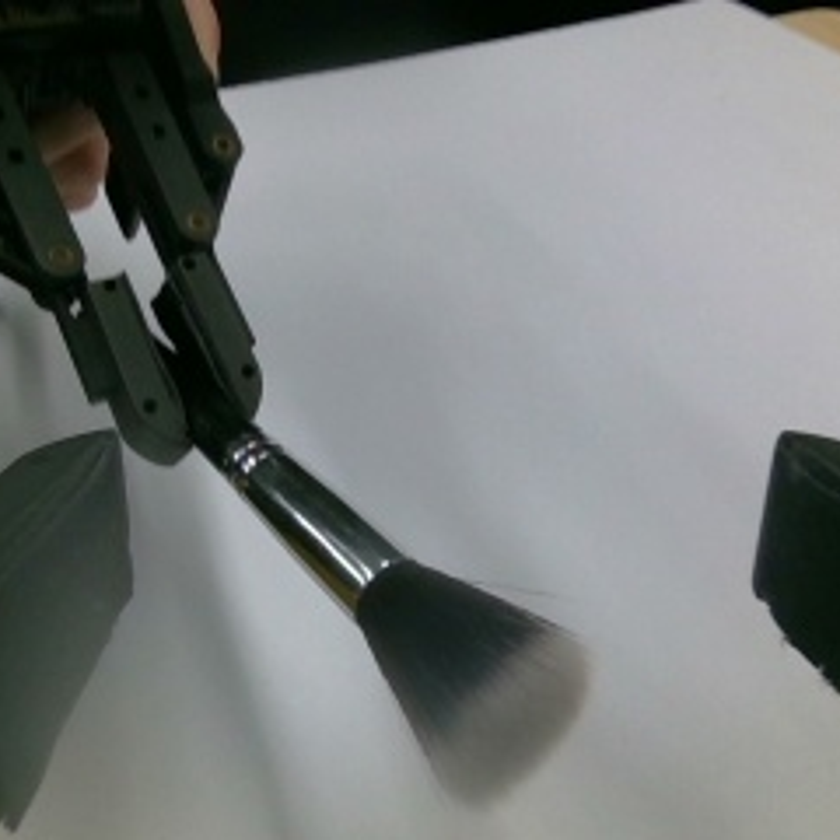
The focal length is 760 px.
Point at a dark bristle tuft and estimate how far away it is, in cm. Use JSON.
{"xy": [484, 670], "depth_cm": 9.8}
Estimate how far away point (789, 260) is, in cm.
32.4
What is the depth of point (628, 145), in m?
0.400
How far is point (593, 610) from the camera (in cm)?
22.1
